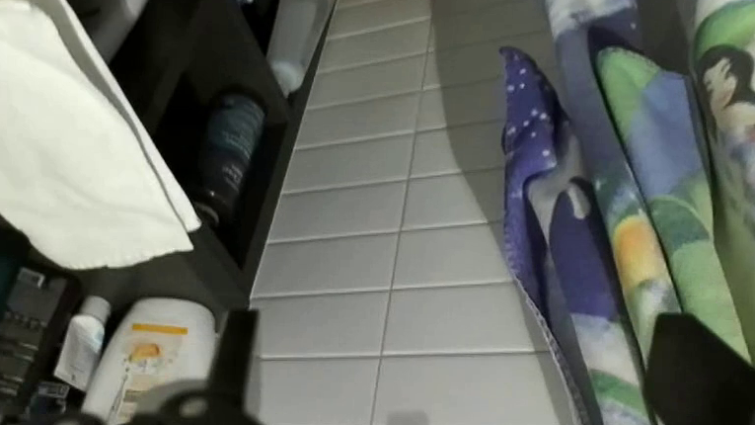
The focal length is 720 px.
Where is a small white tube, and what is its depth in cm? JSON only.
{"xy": [81, 349], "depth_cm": 70.3}
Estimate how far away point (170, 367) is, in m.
0.67
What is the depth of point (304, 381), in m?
0.68
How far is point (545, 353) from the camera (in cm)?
60.9
